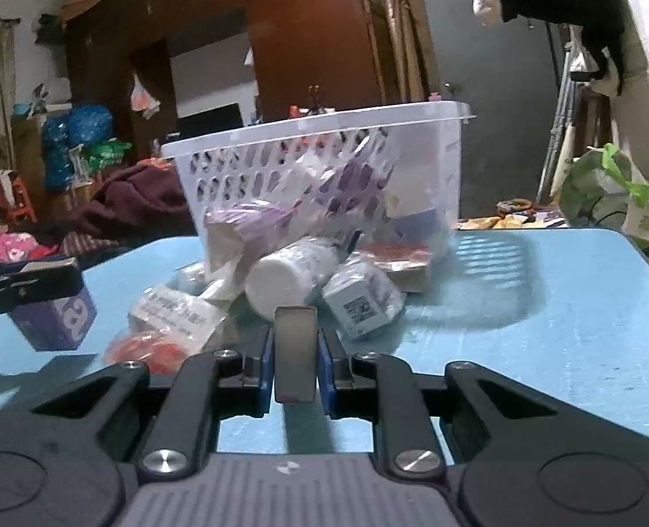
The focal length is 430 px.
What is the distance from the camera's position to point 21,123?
113.71 inches

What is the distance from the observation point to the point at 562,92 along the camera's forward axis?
1538 millimetres

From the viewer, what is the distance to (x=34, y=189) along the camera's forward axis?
9.902 feet

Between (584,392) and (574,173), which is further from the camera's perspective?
(574,173)

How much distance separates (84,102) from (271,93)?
6.121 feet

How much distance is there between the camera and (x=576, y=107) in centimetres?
144.9

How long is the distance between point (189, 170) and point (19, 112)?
3.731 metres

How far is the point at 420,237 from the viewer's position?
32.4cm

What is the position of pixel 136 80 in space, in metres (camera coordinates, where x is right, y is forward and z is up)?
(-1.465, 2.924, 1.424)

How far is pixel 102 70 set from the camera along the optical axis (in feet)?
9.571

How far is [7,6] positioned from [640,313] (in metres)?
4.572

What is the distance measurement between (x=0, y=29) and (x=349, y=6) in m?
3.178

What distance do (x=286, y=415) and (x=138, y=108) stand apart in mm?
3387

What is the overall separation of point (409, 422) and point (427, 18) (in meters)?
2.775

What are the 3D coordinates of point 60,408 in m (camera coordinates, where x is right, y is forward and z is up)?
(-0.049, 0.067, -0.029)

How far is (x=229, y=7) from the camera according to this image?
2388 mm

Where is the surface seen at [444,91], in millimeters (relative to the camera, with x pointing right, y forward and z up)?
(749, 2420, 1039)

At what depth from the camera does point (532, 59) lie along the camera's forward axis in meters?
2.167

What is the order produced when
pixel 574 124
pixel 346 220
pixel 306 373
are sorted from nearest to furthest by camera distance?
pixel 306 373 → pixel 346 220 → pixel 574 124

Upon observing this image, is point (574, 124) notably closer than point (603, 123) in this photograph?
No

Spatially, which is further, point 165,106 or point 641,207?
point 165,106

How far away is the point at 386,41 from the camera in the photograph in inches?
93.82

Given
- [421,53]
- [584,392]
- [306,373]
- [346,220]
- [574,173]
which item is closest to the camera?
[306,373]
